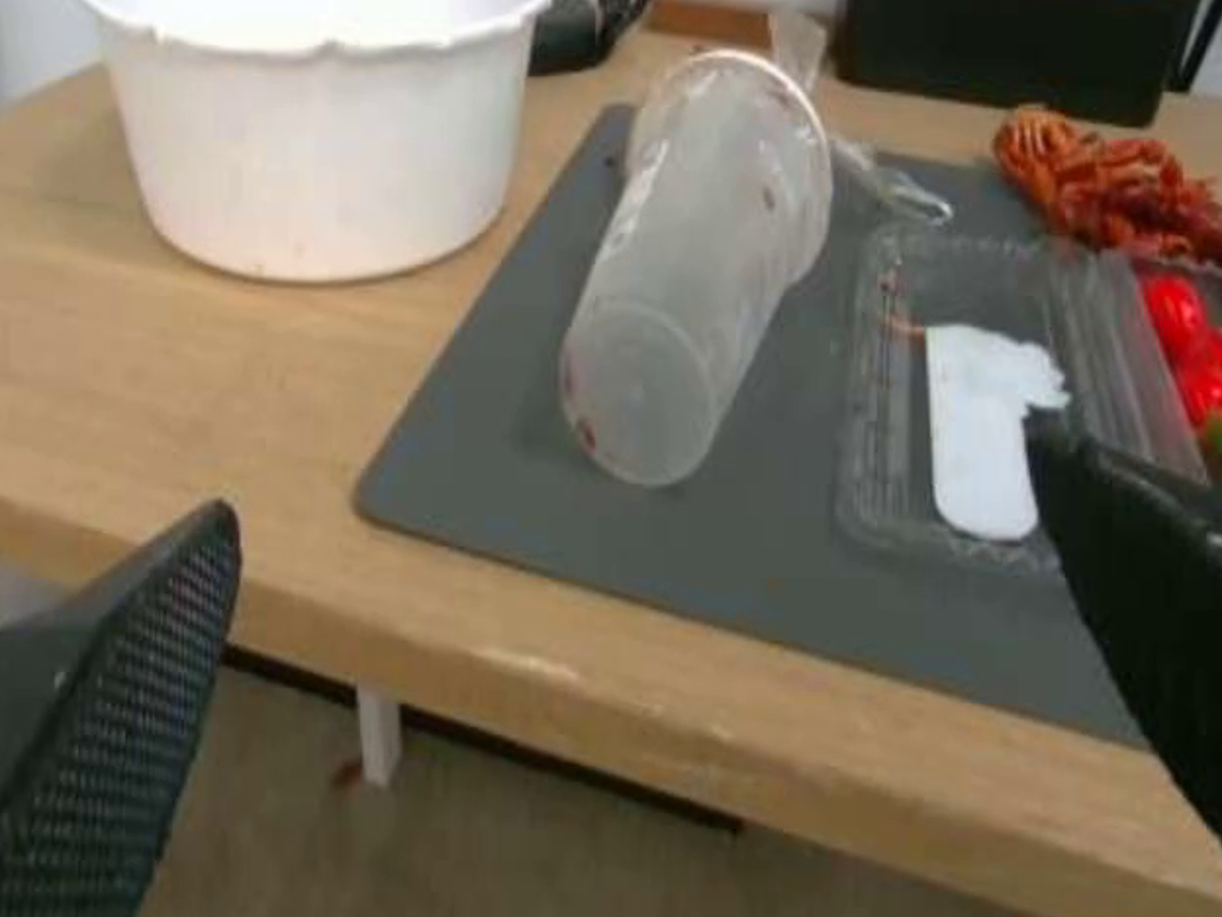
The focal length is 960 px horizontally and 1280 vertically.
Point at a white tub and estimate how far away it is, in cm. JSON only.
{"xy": [316, 65], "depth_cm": 37.7}
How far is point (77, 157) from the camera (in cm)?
53.5
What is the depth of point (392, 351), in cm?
40.1
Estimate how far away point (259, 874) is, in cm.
111.9
